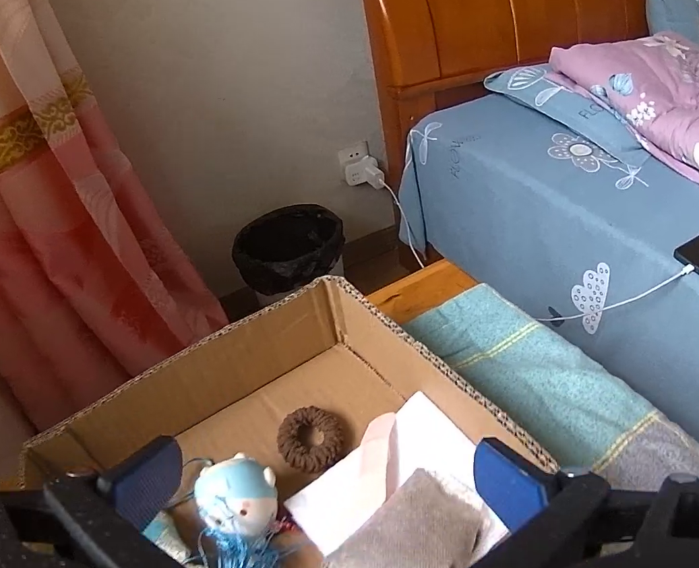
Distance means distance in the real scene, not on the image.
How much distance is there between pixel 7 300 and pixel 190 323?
1.127 feet

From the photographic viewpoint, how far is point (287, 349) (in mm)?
357

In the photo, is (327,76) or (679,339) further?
(327,76)

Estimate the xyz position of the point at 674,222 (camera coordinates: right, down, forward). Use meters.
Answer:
(0.494, -0.102, 0.646)

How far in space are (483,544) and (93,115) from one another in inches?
30.40

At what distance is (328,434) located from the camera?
29.7cm

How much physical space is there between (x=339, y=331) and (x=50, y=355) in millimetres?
512

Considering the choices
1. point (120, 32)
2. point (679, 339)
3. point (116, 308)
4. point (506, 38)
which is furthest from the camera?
point (506, 38)

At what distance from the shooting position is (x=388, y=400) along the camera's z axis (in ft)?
1.077

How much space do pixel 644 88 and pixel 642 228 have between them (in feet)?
1.151

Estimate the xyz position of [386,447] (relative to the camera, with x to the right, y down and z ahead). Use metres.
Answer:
(0.022, 0.093, 0.275)

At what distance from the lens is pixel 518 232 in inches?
33.42

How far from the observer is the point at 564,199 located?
2.427ft

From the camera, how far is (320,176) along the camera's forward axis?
1.244 meters

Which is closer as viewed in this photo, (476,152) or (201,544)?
(201,544)

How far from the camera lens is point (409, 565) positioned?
8.43 inches

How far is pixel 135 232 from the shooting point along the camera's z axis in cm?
79.9

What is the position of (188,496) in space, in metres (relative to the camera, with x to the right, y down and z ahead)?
(-0.102, 0.134, 0.287)

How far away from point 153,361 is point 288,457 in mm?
531

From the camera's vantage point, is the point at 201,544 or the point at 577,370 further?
the point at 577,370

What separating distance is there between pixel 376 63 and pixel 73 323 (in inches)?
32.08

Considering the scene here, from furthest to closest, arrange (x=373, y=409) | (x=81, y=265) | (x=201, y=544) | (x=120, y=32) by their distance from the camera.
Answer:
(x=120, y=32), (x=81, y=265), (x=373, y=409), (x=201, y=544)

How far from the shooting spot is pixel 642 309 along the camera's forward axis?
0.638 m
